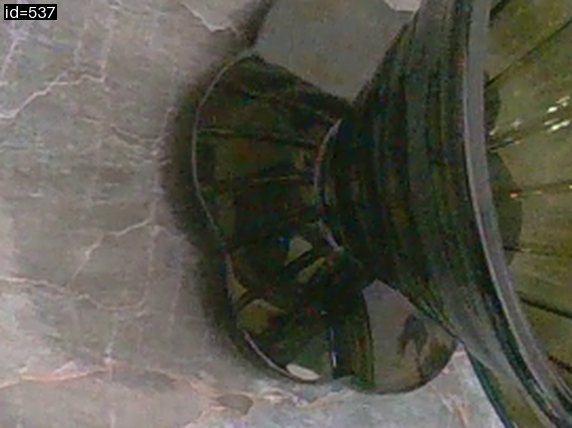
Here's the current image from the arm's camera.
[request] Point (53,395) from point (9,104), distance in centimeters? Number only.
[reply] 5.6
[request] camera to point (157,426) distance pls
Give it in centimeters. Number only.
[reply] 16.9
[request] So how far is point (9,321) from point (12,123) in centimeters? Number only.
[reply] 3.8
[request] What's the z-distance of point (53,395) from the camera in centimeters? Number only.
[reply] 15.6
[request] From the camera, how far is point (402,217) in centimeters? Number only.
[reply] 13.5
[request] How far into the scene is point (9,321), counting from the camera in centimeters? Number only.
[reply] 15.2
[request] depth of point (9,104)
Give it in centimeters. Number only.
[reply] 15.7
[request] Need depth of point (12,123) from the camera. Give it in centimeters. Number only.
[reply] 15.6
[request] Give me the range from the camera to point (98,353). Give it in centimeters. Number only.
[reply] 16.2
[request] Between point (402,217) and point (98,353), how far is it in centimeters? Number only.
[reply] 6.8
